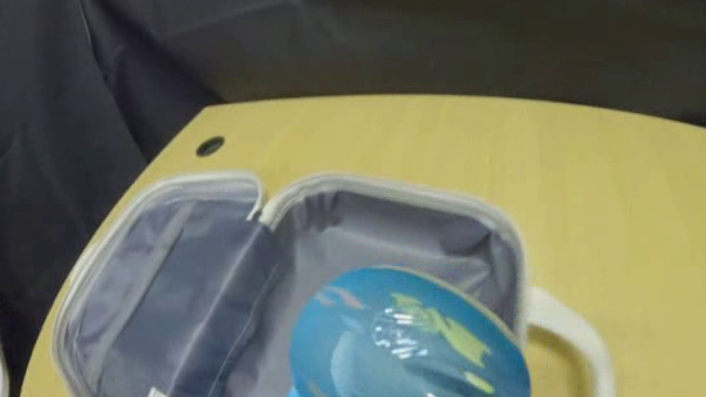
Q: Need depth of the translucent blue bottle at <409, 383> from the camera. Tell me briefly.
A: 70 mm from the camera.
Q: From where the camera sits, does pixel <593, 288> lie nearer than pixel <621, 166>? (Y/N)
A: Y
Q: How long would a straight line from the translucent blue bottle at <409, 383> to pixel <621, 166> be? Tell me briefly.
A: About 488 mm apart.
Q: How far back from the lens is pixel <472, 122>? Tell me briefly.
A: About 544 mm.
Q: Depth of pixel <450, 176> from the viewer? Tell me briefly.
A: Maybe 466 mm.
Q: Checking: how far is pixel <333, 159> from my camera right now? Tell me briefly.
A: Roughly 533 mm.
